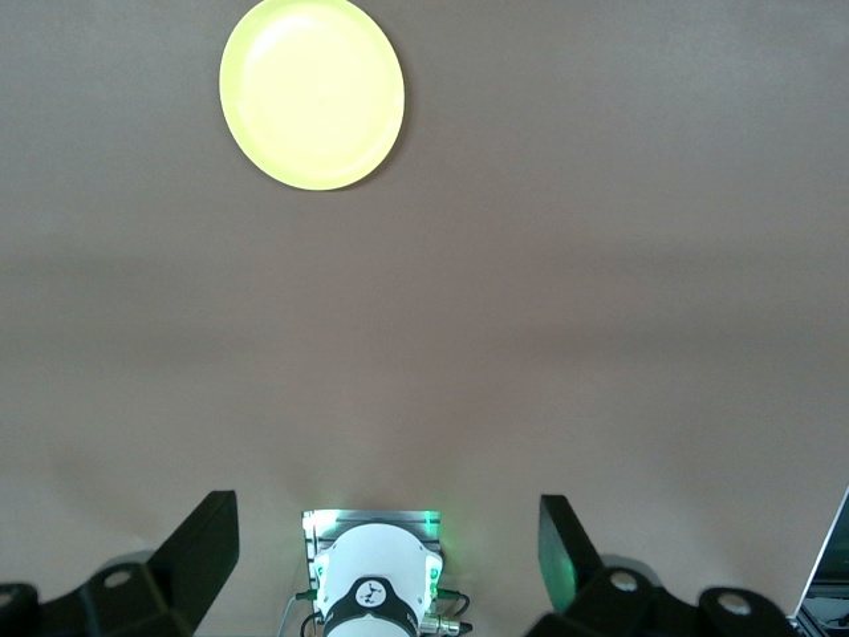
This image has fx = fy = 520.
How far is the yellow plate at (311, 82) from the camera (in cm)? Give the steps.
Physical size ≈ 18.5 cm
Opposite edges: (220, 94), (403, 94)
Size in pixels = 403 - 220 = 183 px
Distance from the camera = focal length · physical size / size in pixels = 520 · 18.5 / 183 = 52.6 cm
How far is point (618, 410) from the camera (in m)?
0.67
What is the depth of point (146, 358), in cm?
64.0
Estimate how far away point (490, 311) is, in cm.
61.8
